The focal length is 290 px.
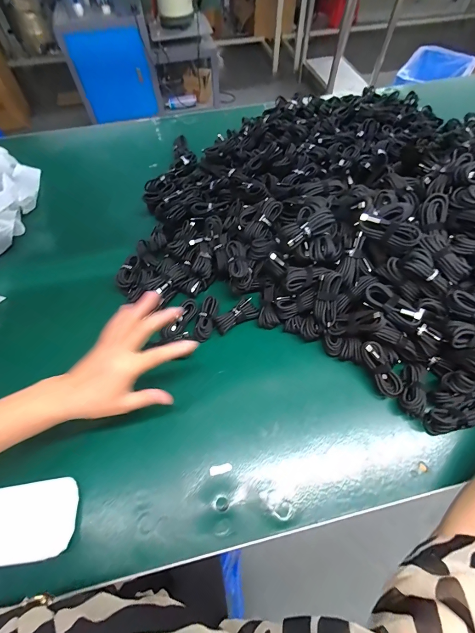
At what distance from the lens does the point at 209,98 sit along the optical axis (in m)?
2.018

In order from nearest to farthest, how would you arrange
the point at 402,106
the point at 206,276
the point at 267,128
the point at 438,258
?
the point at 438,258 < the point at 206,276 < the point at 267,128 < the point at 402,106

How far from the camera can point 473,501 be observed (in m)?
0.310

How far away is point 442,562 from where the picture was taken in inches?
10.24

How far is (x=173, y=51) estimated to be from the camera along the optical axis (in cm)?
175.6

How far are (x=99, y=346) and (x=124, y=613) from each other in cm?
25.6

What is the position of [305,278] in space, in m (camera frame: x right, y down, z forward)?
(0.105, -0.059, 0.447)

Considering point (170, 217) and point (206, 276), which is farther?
point (170, 217)

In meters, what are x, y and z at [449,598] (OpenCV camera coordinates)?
(0.166, 0.221, 0.227)

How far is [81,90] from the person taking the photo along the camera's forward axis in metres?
1.706

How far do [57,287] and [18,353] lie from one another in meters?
0.144

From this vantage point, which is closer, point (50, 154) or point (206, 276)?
point (206, 276)

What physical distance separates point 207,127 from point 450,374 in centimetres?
86.9

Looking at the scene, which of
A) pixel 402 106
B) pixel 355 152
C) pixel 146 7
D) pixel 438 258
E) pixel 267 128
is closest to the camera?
pixel 438 258

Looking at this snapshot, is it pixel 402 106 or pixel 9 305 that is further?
pixel 402 106

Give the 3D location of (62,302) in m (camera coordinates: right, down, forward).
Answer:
(-0.350, -0.029, 0.581)

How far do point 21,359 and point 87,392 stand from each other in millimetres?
345

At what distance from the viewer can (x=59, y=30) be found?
5.146 feet

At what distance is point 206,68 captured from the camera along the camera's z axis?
192.8cm

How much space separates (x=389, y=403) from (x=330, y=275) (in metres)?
0.212

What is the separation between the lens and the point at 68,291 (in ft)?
1.907

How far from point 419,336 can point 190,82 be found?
2.355 m

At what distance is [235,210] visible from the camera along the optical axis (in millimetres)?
569
